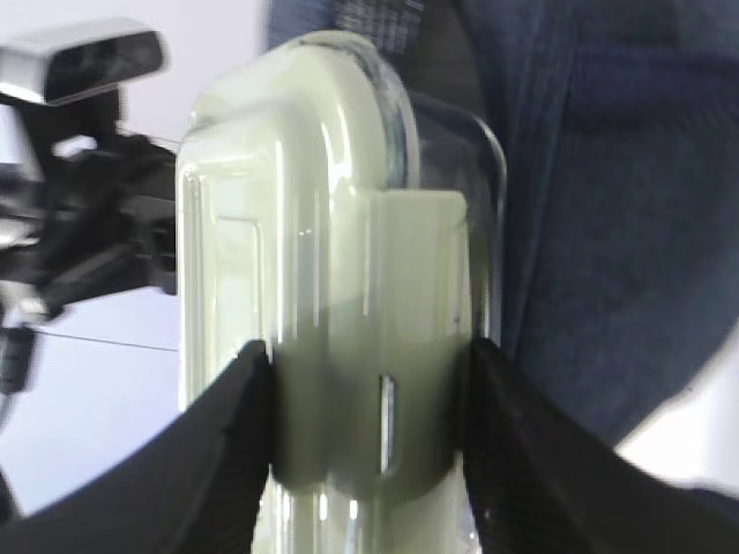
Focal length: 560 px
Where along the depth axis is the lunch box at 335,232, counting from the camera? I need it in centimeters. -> 9.5 cm or so.
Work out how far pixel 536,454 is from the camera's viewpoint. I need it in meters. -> It's roughly 0.076 m from the lens.
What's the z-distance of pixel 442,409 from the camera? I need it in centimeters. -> Estimated at 9.9 cm.
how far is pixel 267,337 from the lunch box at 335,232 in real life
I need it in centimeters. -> That's roughly 3.0 cm.
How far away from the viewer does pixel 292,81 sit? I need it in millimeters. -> It's about 109 mm away.
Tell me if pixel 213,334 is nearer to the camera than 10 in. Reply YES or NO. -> YES.
